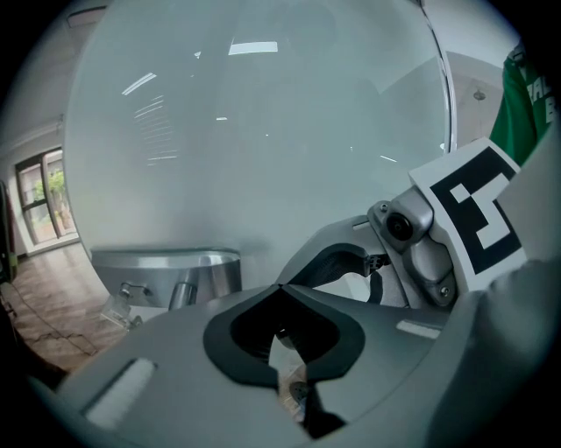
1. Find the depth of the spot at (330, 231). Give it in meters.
Somewhere near 0.100 meters.
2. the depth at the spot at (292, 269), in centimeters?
It's 10.3 centimeters away.
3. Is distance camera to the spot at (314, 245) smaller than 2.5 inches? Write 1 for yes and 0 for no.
0
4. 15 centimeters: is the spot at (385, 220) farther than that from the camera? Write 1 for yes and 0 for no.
0
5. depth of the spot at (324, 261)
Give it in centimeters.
Maybe 9.8 centimeters.
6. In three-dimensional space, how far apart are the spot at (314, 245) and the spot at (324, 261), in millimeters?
Roughly 15 millimeters in a straight line.
